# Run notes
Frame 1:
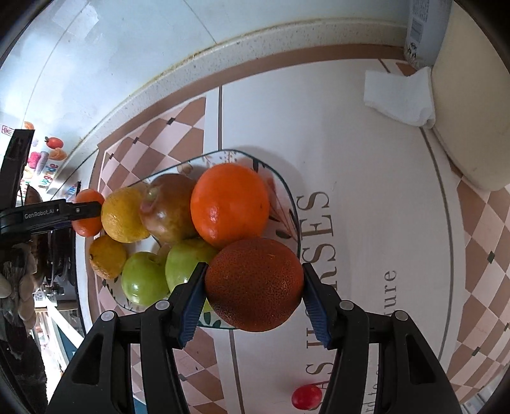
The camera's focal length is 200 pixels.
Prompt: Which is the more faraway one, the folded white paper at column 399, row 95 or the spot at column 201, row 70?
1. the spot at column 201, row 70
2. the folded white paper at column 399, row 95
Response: 1

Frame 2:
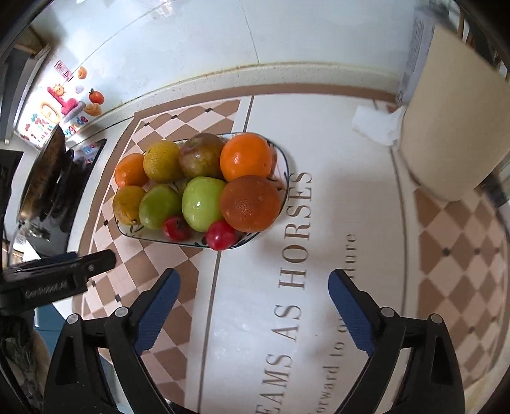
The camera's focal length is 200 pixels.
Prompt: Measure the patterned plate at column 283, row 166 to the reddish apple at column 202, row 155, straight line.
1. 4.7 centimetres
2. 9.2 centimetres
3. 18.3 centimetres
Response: 2

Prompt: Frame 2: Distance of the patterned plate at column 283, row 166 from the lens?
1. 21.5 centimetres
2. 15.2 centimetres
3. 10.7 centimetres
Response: 1

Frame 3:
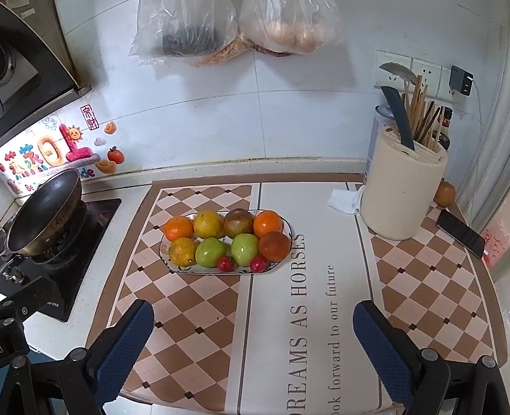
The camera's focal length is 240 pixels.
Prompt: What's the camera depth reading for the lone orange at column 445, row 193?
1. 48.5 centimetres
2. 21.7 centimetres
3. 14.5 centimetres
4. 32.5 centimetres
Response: 1

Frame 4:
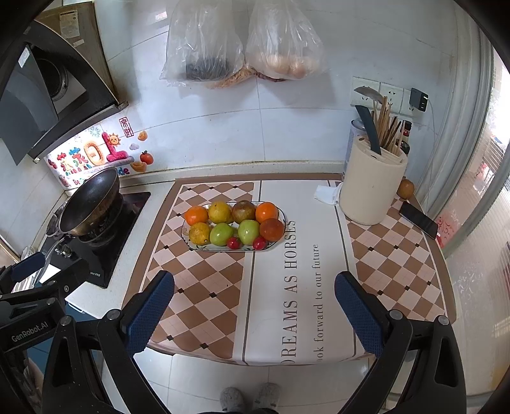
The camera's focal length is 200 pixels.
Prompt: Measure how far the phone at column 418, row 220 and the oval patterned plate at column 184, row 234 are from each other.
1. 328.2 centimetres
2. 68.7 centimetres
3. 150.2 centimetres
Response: 2

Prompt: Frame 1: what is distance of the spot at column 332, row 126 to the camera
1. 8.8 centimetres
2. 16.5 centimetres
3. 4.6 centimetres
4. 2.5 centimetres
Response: 2

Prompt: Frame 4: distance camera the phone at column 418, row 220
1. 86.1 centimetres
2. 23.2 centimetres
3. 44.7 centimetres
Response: 3

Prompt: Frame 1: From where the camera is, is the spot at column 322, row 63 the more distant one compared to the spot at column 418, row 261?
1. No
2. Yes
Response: 2

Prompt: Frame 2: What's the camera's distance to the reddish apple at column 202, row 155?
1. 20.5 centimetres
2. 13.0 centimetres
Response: 1

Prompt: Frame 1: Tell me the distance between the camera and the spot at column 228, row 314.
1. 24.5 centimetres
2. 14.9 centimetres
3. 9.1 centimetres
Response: 3

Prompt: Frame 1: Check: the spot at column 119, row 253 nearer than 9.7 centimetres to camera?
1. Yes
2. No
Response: 2

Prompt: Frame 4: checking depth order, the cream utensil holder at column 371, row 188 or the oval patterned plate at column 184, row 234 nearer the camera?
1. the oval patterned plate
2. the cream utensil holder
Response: 2

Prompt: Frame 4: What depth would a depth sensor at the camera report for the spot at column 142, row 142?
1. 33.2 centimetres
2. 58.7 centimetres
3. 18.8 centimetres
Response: 2

